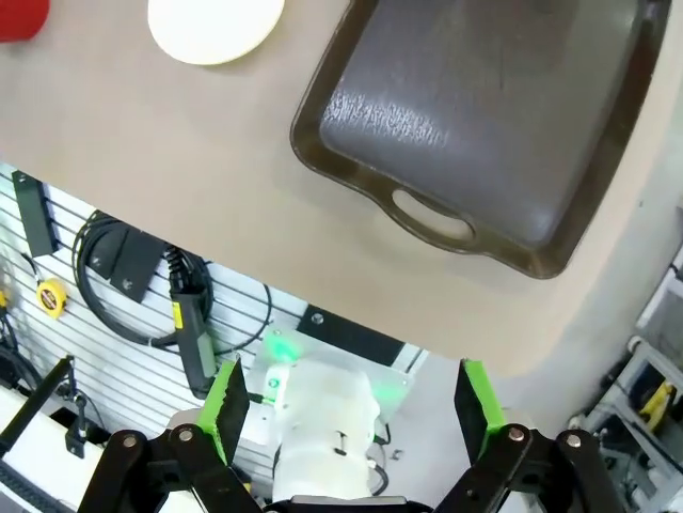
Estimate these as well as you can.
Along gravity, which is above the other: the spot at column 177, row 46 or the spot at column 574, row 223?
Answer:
The spot at column 177, row 46 is higher.
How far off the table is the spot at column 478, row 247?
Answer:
Its height is 2.6 centimetres.
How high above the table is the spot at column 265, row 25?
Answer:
It's 5.1 centimetres up.
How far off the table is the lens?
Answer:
It's 34.2 centimetres up.
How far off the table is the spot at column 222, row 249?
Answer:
Its height is 0.0 centimetres.
